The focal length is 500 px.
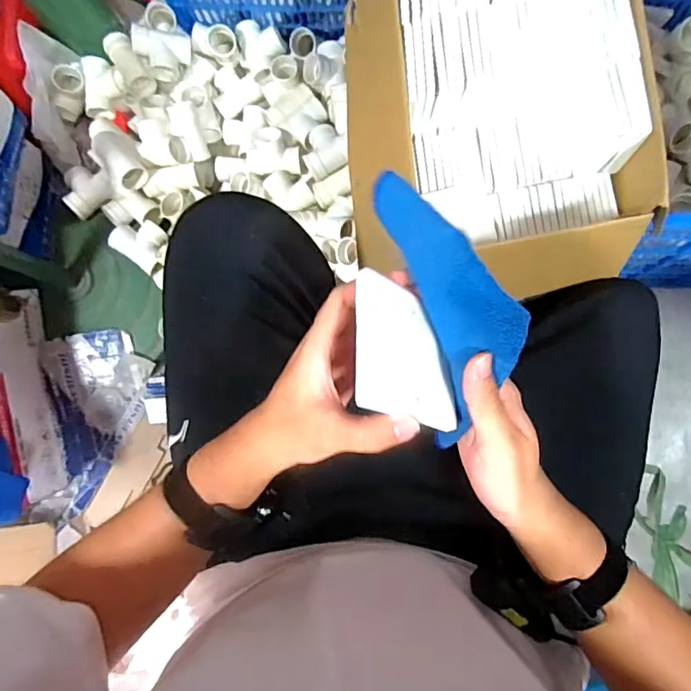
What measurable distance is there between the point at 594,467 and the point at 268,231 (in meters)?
0.400

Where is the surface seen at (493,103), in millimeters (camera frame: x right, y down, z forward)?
(179, -287, 588)

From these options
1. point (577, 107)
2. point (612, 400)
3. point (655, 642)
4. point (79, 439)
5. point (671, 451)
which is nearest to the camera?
point (655, 642)

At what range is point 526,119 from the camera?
1.913 ft

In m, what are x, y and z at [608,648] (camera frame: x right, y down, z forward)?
(0.173, 0.199, 0.306)

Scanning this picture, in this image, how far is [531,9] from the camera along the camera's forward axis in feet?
1.723

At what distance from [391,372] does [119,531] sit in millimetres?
215

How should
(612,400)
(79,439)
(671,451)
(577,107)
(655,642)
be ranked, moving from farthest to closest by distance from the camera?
(79,439) → (671,451) → (577,107) → (612,400) → (655,642)

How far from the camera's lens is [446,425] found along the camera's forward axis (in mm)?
315

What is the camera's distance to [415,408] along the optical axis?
293mm

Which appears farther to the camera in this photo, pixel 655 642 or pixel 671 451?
pixel 671 451

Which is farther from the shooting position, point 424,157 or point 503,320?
point 424,157

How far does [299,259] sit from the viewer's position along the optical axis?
49.4 cm

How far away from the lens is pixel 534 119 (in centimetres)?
58.1

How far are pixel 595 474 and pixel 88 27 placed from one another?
1.206 meters

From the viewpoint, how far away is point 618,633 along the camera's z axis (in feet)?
0.984

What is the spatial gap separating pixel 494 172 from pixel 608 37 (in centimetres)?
17.4

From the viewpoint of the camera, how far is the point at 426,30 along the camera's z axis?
1.760ft

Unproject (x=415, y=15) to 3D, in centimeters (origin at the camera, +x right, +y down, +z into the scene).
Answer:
(7.8, -34.6, 53.1)

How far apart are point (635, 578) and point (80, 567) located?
0.366 meters

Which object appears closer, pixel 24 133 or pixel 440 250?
pixel 440 250

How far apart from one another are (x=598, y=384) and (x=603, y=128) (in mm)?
298

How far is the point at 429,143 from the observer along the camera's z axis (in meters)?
0.598
